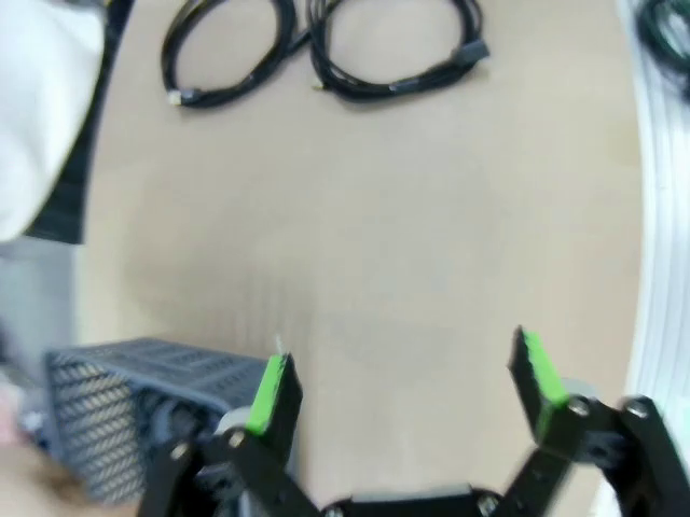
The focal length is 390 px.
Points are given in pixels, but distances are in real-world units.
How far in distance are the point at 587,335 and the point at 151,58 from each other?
1.804ft

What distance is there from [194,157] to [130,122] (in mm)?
118

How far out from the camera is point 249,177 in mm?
355

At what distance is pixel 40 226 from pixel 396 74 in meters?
0.456

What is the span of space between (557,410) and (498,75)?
30.7cm

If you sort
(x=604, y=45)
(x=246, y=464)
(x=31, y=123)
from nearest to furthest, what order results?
(x=246, y=464)
(x=604, y=45)
(x=31, y=123)

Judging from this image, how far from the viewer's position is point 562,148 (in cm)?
29.1

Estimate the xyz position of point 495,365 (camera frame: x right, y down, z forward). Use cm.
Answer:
(12.5, 8.5, 30.6)

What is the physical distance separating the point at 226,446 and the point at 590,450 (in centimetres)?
10.0

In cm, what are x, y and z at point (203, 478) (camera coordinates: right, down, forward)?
(-3.8, 5.7, 8.8)

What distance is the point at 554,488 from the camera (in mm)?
65

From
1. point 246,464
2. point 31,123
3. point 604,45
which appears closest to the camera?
point 246,464

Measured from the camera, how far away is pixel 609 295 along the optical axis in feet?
0.926

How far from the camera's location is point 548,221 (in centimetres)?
29.5

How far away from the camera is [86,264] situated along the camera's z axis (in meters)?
0.409

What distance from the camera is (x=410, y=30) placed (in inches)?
12.59

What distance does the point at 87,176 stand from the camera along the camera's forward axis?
411 mm

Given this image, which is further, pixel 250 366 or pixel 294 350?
pixel 294 350

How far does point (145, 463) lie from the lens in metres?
0.391

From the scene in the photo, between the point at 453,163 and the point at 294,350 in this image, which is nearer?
the point at 453,163

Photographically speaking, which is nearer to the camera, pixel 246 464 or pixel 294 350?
pixel 246 464

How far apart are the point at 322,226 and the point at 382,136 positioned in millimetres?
95

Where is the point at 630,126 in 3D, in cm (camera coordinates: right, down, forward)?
(25.9, -12.6, 27.5)
